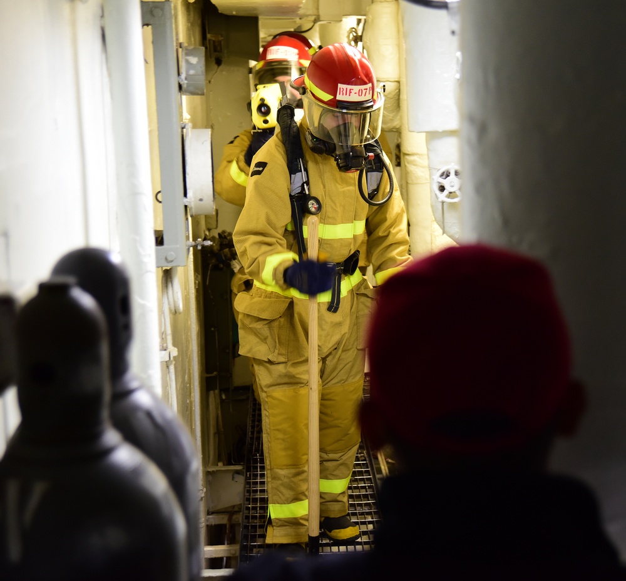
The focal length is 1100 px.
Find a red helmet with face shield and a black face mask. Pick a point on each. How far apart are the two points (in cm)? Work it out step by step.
Red helmet with face shield: at (341, 97), depth ≈ 360.1 cm
Black face mask: at (341, 156), depth ≈ 365.4 cm
Offset in the image plane ≈ 18.8 cm
Depth offset = 365.4 - 360.1 = 5.3 cm
Straight-line distance = √(offset in the image plane² + depth offset²) = √(18.8² + 5.3²) = 19.5 cm
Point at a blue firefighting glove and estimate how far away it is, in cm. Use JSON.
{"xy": [310, 276], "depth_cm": 329.2}
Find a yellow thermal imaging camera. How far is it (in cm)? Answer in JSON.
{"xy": [265, 105], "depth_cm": 484.3}
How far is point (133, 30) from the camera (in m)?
2.46
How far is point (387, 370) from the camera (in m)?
1.75
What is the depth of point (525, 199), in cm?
186.6
